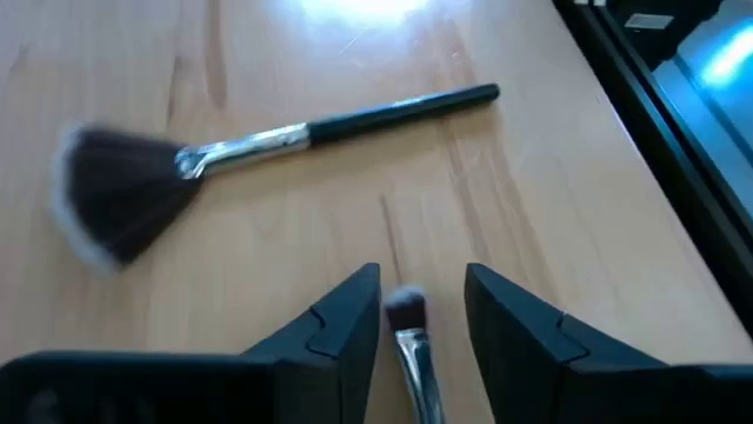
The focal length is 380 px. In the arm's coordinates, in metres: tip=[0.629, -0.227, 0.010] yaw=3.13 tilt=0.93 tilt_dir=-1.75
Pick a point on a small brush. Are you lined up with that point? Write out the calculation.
Small brush: pixel (410, 318)
Going straight down, the gripper lands at: (415, 282)
Gap right in the picture ~ -0.002 m
Gap up in the picture ~ -0.011 m
Picture right, in the arm's axes = (cos(yaw), sin(yaw)) = (cos(3.13), sin(3.13)) = (-1.000, 0.012)
Picture up, in the arm's axes = (-sin(yaw), cos(yaw)) = (-0.012, -1.000)
Move = gap right * picture right + gap up * picture up = -0.002 * (-1.000, 0.012) + (-0.011) * (-0.012, -1.000) = (0.002, 0.011) m
New position = tip + move = (0.629, -0.227) + (0.002, 0.011) = (0.631, -0.216) m
Length of the move = sqrt(0.002**2 + 0.011**2) = 0.011 m
Lined up (within 0.02 m)? 0.011 < 0.02, so yes
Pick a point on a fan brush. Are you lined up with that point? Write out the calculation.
Fan brush: pixel (282, 139)
Going straight down, the gripper lands at: (415, 282)
Gap right in the picture ~ -0.042 m
Gap up in the picture ~ 0.042 m
Picture right, in the arm's axes = (cos(yaw), sin(yaw)) = (cos(3.13), sin(3.13)) = (-1.000, 0.012)
Picture up, in the arm's axes = (-sin(yaw), cos(yaw)) = (-0.012, -1.000)
Move = gap right * picture right + gap up * picture up = -0.042 * (-1.000, 0.012) + 0.042 * (-0.012, -1.000) = (0.041, -0.043) m
New position = tip + move = (0.629, -0.227) + (0.041, -0.043) = (0.670, -0.270) m
Length of the move = sqrt(0.041**2 + (-0.043)**2) = 0.059 m
Lined up (within 0.02 m)? 0.059 >= 0.02, so no
